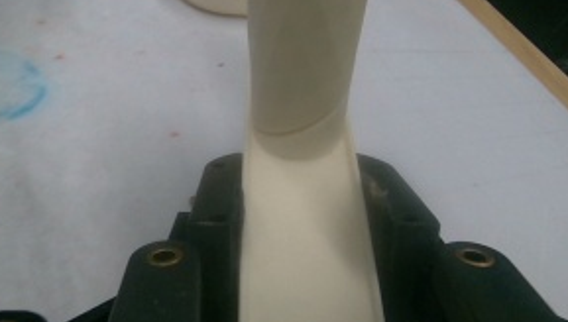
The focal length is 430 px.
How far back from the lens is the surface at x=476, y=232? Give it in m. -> About 0.224 meters from the camera.
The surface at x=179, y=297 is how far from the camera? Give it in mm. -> Around 62 millimeters.
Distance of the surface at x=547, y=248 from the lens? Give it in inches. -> It's roughly 9.2 inches from the lens.
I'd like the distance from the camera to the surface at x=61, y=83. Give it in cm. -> The depth is 19.8 centimeters.
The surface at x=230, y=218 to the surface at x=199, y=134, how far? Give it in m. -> My estimate is 0.131 meters.
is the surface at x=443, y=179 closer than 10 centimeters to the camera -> No.
